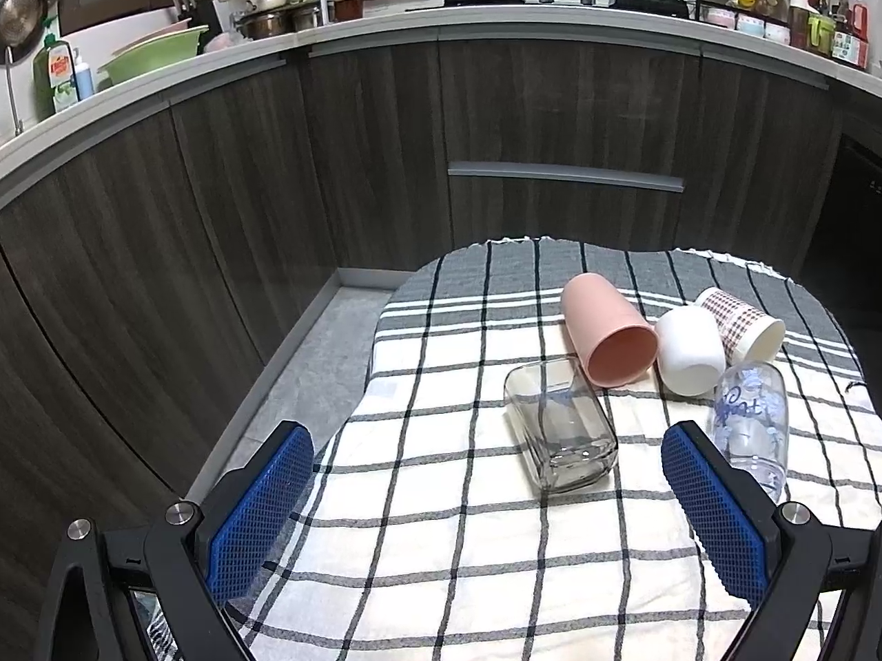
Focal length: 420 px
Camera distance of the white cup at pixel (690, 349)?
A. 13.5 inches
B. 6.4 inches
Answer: A
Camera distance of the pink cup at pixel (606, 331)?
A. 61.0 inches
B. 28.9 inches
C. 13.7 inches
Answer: C
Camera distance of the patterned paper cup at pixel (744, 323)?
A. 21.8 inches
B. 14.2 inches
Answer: B
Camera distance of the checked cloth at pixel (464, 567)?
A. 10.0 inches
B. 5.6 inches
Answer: A
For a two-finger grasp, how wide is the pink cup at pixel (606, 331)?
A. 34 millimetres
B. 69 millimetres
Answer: B
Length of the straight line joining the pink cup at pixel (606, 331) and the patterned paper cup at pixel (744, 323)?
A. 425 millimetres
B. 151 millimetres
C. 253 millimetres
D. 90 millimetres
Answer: B
